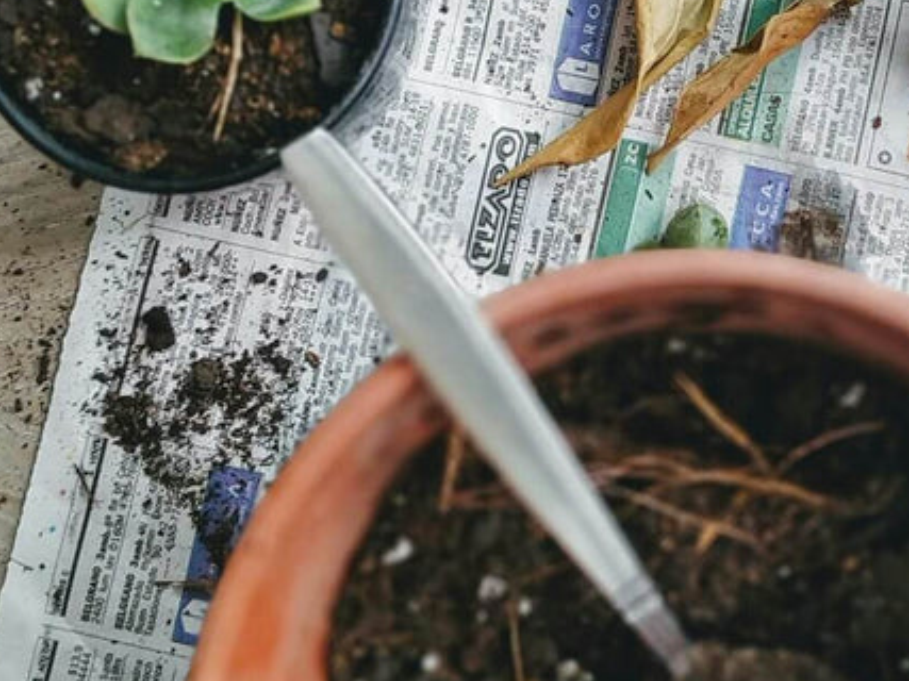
The direct distance between the spot at pixel (233, 26) and the metal spoon at pixel (477, 379) works out to 9.6 cm.
The spot at pixel (233, 26) has a depth from the camera of 31.3 cm.
The distance from the camera to the metal spoon is 25.5 cm.
